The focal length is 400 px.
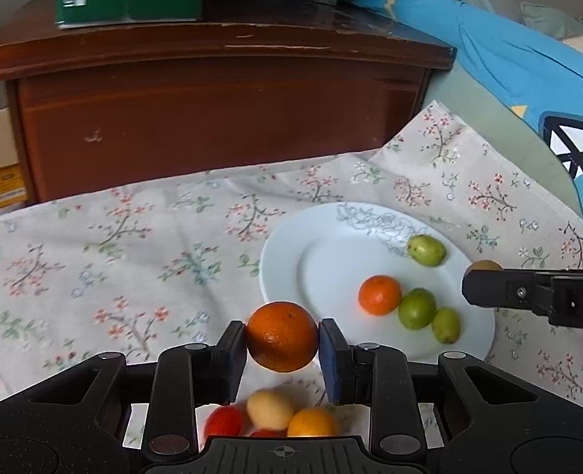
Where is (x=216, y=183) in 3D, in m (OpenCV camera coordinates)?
(-0.074, -0.053, 0.379)

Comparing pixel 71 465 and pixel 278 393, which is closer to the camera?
pixel 71 465

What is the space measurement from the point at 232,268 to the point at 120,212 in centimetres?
12.1

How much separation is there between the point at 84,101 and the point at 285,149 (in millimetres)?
215

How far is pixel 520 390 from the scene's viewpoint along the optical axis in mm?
74

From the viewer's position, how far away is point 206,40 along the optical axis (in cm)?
28.1

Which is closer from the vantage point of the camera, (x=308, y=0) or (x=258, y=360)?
(x=258, y=360)

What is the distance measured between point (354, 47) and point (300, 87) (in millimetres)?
67

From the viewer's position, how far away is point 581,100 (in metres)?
0.288

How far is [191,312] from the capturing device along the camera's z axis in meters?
0.275

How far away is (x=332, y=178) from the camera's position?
0.437 meters

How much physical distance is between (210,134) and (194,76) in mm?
65

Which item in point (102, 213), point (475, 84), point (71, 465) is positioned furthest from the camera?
point (475, 84)

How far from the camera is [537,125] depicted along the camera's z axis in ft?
1.104

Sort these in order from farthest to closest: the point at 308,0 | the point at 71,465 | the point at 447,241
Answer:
the point at 308,0
the point at 447,241
the point at 71,465

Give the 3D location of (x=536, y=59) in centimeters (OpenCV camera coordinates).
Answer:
(25.4, -18.2, 32.0)

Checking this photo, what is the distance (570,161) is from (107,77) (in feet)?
1.397

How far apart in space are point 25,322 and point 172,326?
115 millimetres

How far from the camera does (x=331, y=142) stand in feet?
1.448

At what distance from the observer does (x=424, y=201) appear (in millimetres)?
440

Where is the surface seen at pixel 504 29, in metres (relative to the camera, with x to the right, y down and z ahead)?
(0.236, -0.229, 0.346)

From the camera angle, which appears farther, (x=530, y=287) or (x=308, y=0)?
(x=308, y=0)

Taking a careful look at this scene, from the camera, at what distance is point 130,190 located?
0.352m
